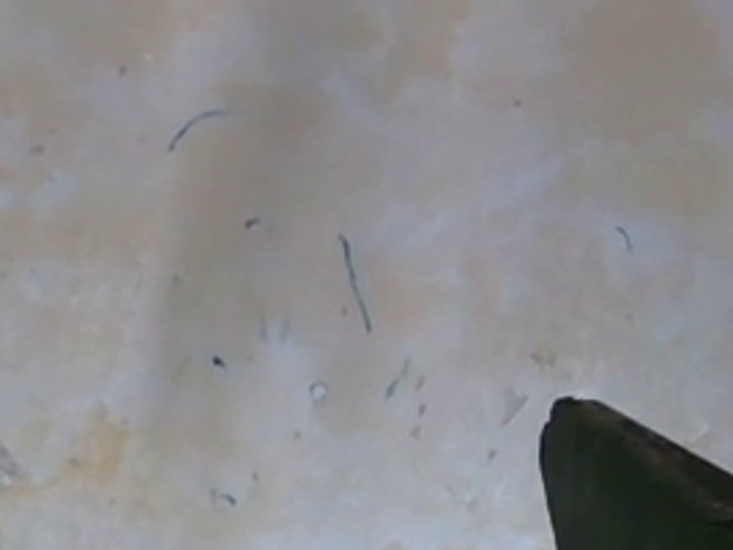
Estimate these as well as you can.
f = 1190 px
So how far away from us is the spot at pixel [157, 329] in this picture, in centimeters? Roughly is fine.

approximately 29 cm

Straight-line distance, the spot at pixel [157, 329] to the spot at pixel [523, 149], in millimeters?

approximately 100 mm

